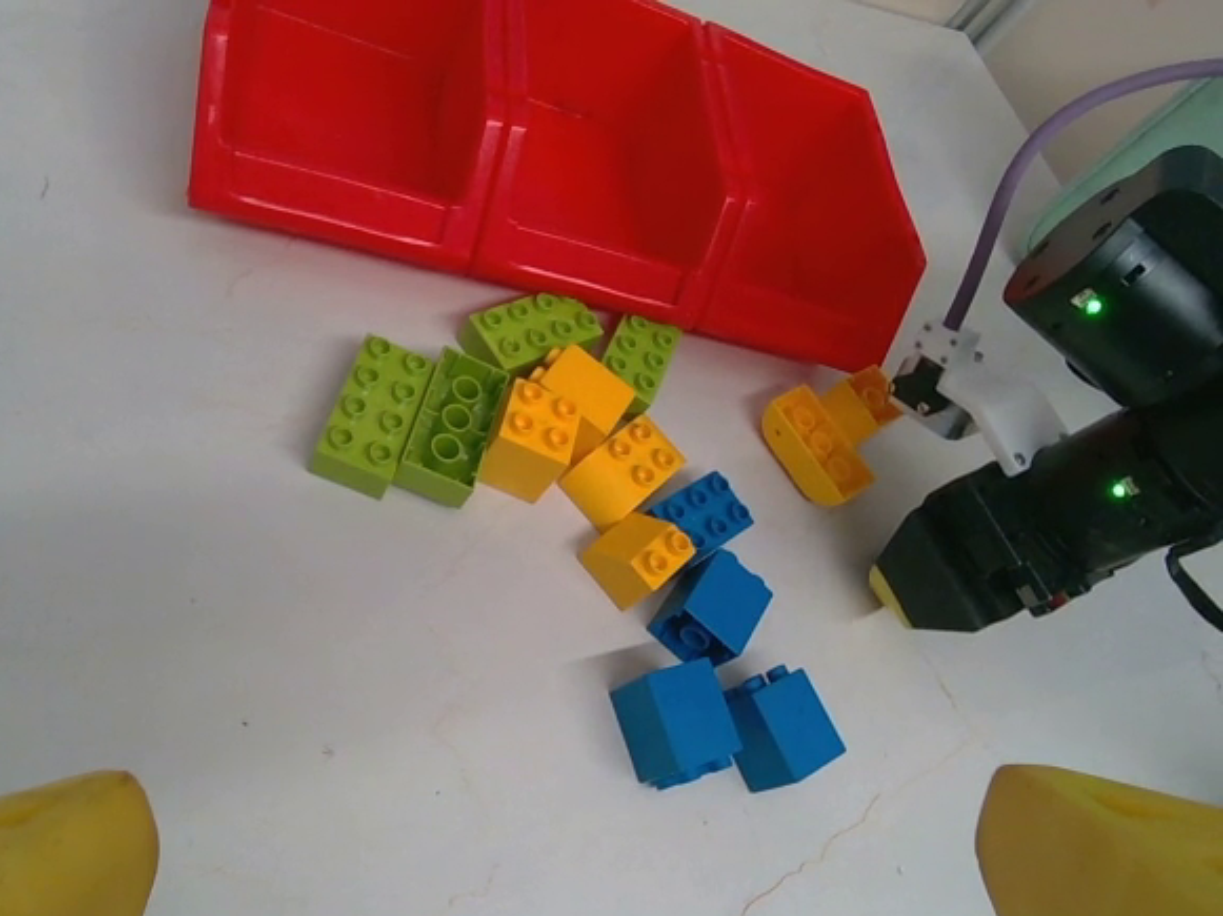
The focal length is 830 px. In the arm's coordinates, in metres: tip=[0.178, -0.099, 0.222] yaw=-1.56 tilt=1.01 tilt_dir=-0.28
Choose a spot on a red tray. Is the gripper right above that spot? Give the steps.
Red tray: at (350, 211)
Where the gripper would land: (292, 905)
Error right in the picture: about -0.020 m (measured parallel to the ground, though from here the point appears right of the landing spot)
Error up in the picture: about 0.264 m
Picture right, in the arm's axes = (cos(yaw), sin(yaw)) = (cos(-1.56), sin(-1.56)) = (0.011, -1.000)
Picture up, in the arm's axes = (-sin(yaw), cos(yaw)) = (1.000, 0.011)
Move = error right * picture right + error up * picture up = -0.020 * (0.011, -1.000) + 0.264 * (1.000, 0.011) = (0.264, 0.023) m
New position = tip + move = (0.178, -0.099) + (0.264, 0.023) = (0.442, -0.076) m
Length of the move = sqrt(0.264^2 + 0.023^2) = 0.265 m
Lined up (within 0.02 m)? 0.265 >= 0.02, so no
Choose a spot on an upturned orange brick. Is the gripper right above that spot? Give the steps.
Upturned orange brick: at (813, 441)
Where the gripper would land: (292, 905)
Error right in the picture: about 0.223 m
Error up in the picture: about 0.217 m
Picture right, in the arm's axes = (cos(yaw), sin(yaw)) = (cos(-1.56), sin(-1.56)) = (0.011, -1.000)
Picture up, in the arm's axes = (-sin(yaw), cos(yaw)) = (1.000, 0.011)
Move = error right * picture right + error up * picture up = 0.223 * (0.011, -1.000) + 0.217 * (1.000, 0.011) = (0.219, -0.221) m
New position = tip + move = (0.178, -0.099) + (0.219, -0.221) = (0.397, -0.320) m
Length of the move = sqrt(0.219^2 + (-0.221)^2) = 0.311 m
Lined up (within 0.02 m)? 0.311 >= 0.02, so no
